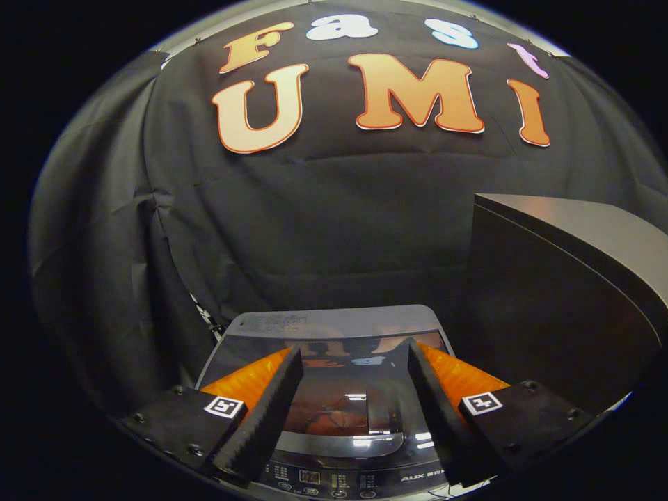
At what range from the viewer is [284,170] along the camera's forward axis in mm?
568

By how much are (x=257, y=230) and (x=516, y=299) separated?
664 millimetres

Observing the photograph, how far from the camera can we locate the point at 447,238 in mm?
580

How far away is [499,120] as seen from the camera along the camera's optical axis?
1.354ft

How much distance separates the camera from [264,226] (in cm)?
66.0

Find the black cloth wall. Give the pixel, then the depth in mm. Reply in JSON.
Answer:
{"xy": [322, 223], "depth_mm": 615}

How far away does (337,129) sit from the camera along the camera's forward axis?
502 millimetres

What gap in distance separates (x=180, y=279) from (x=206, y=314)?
0.217m

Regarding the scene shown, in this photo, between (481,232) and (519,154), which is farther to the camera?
(519,154)

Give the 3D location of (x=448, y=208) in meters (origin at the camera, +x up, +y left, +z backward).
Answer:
(0.133, -0.302, -0.546)

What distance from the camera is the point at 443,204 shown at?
1.785ft

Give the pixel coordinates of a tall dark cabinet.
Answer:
(559, 313)

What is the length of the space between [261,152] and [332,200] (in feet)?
0.841

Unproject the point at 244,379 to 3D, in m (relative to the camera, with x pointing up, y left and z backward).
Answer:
(-0.076, 0.049, -0.094)

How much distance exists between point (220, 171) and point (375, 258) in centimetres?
56.2

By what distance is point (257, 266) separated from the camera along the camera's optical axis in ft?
2.387

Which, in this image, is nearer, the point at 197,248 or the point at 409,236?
the point at 409,236

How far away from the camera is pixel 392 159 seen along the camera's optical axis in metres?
0.516

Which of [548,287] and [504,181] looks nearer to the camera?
[548,287]
